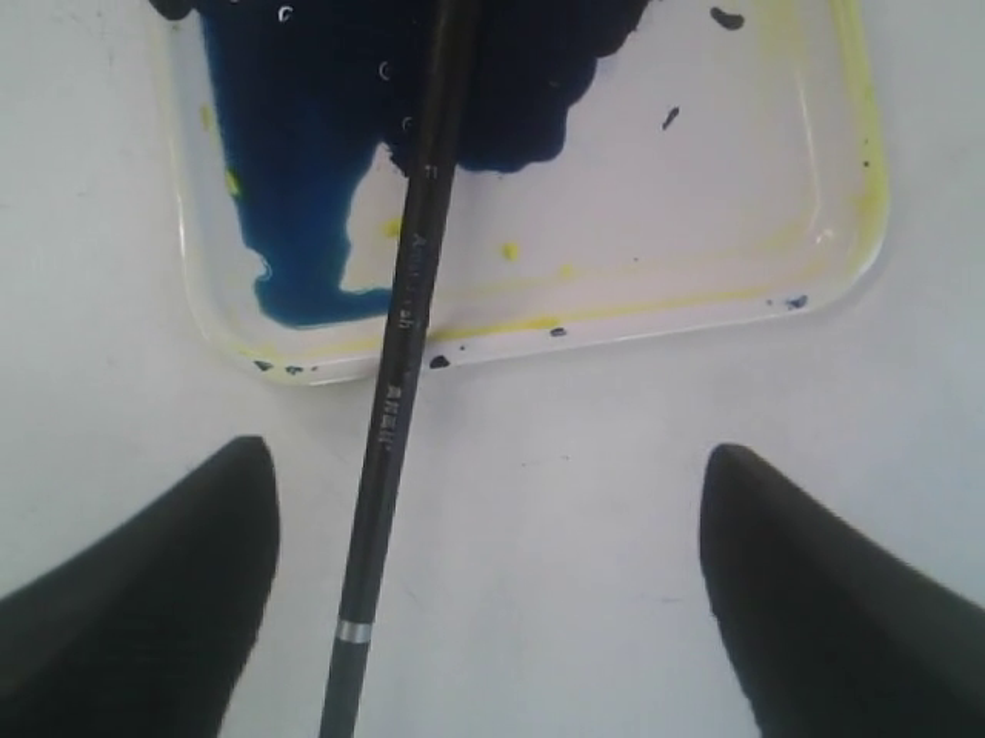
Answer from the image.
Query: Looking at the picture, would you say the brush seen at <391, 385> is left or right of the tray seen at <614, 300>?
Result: left
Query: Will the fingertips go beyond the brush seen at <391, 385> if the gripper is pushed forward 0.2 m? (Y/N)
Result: Y
